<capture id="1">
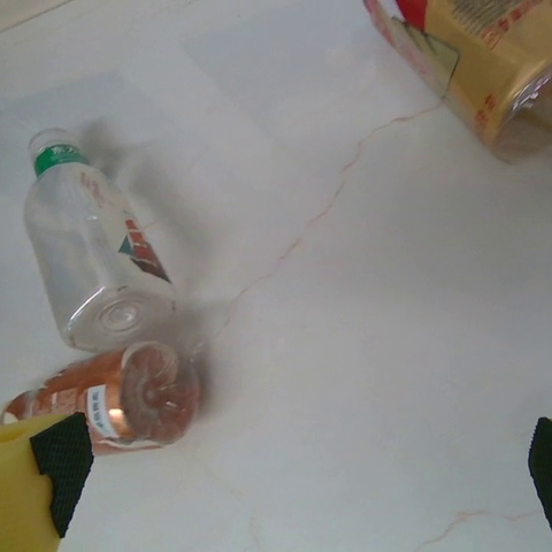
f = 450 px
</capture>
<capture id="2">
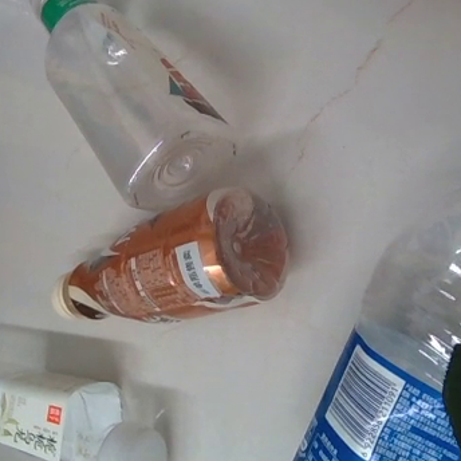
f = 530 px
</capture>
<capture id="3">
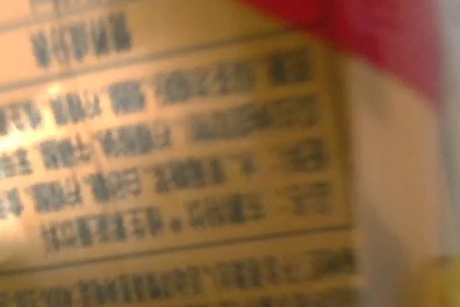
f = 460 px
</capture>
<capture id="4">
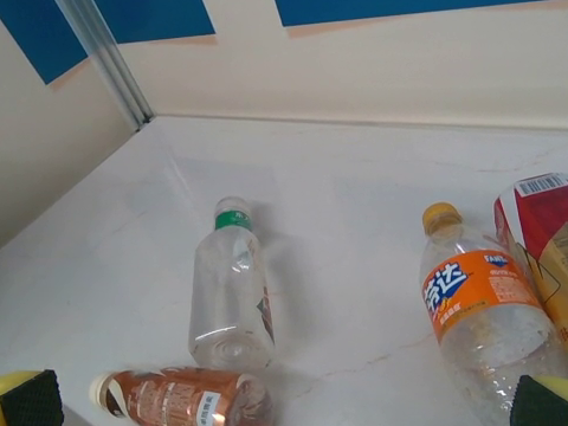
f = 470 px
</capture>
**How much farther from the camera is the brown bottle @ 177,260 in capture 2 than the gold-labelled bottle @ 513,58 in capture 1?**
0.057 m

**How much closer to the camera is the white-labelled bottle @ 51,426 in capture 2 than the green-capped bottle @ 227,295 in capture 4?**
0.070 m

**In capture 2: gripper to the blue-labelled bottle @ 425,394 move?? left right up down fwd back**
right by 0.082 m, down by 0.074 m, forward by 0.059 m

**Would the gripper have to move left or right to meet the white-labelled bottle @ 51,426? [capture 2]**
left

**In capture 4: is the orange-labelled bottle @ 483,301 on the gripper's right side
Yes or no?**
yes

